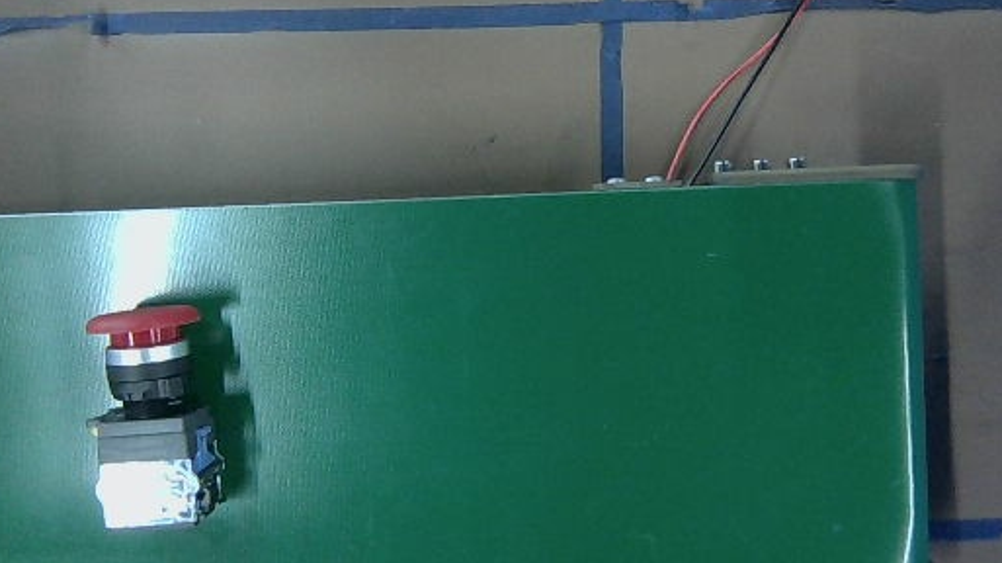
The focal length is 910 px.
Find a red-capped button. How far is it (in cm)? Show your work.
Position in the image: (143, 327)
Opposite edges: (89, 333), (195, 321)
Size in pixels = √((195 − 89)² + (333 − 321)²) = 107 px
Actual size ≈ 3.9 cm
Distance = focal length × actual size / size in pixels = 910 × 3.9 / 107 = 33.2 cm
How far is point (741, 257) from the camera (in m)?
0.343
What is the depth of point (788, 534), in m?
0.343
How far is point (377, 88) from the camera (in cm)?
41.7
